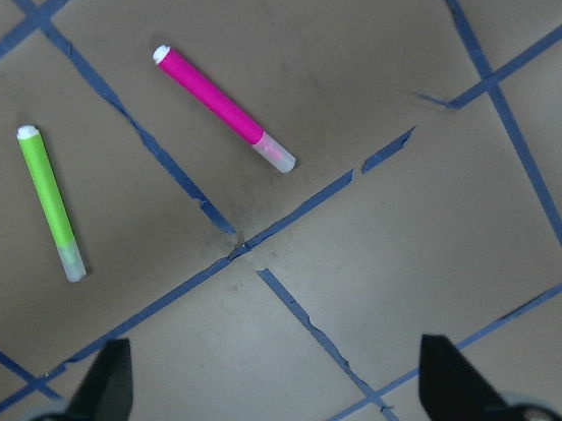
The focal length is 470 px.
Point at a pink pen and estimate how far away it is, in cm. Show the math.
Position in the image: (169, 60)
Opposite edges: (157, 50), (292, 168)
Apparent size = √((292 − 157)² + (168 − 50)²) = 179 px
True size ≈ 13.3 cm
Distance = focal length × true size ÷ apparent size = 470 × 13.3 ÷ 179 = 34.9 cm
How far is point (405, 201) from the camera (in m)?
0.40
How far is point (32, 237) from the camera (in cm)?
37.9
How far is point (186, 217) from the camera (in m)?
0.39
